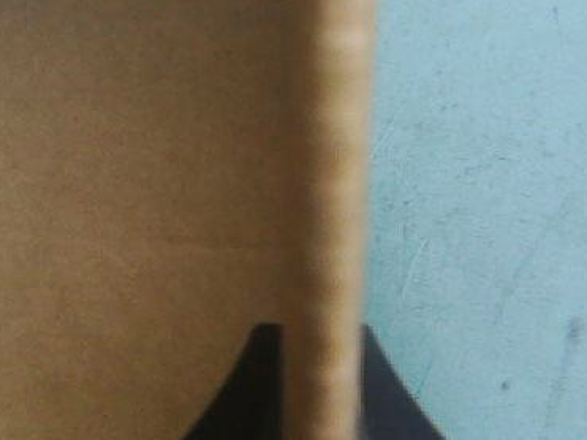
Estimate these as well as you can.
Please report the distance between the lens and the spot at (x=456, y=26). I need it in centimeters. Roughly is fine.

~36 cm

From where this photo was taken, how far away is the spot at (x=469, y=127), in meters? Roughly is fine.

~0.35 m

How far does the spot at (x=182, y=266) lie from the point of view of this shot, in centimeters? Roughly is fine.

~17 cm

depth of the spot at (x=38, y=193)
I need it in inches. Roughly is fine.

~7 in

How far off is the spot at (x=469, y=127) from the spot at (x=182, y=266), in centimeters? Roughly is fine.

~21 cm

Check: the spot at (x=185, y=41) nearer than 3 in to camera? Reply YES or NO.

NO

